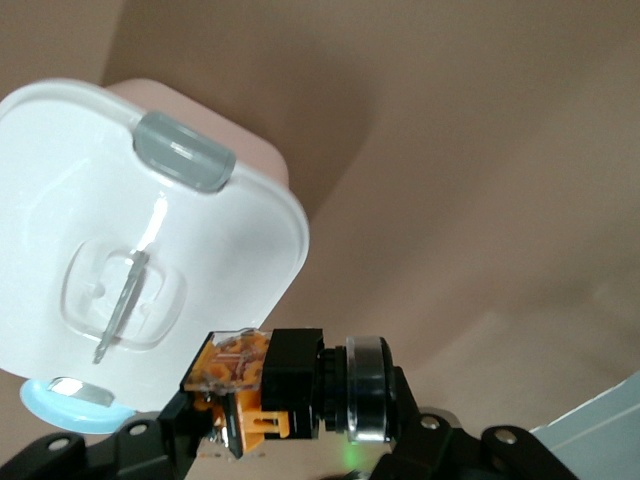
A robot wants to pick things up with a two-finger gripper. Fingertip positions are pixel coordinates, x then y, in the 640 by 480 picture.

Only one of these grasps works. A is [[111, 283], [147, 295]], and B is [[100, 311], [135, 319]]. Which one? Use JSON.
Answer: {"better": "B", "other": "slips"}

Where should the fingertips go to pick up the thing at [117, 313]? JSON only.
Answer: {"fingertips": [[101, 306], [135, 319]]}

